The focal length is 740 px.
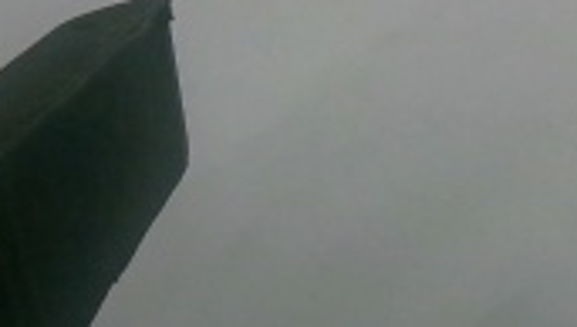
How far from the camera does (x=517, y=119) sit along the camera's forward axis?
0.167 m

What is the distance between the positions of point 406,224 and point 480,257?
18mm

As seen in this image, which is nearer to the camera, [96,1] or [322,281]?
[322,281]

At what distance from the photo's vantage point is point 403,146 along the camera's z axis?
16.9cm

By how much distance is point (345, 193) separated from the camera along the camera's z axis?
16.6 centimetres

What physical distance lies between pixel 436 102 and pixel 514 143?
0.022m

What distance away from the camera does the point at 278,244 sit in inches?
6.40

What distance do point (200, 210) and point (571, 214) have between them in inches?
3.19

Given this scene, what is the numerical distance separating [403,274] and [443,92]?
4.8cm

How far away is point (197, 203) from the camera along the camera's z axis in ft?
0.565

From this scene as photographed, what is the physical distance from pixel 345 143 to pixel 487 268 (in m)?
0.045

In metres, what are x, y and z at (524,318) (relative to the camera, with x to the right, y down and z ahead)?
(0.046, 0.031, 0.142)

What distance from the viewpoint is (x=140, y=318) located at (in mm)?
161

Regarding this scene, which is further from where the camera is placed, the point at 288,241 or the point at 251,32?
the point at 251,32

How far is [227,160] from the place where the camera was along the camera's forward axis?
17.7 cm

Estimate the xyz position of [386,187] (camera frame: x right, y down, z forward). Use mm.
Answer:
(22, 5, 165)

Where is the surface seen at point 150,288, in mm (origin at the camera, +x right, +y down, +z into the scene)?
(-27, 25, 163)

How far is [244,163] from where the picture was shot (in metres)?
0.176

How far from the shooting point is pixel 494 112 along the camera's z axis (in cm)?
16.9

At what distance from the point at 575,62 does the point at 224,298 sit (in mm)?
98
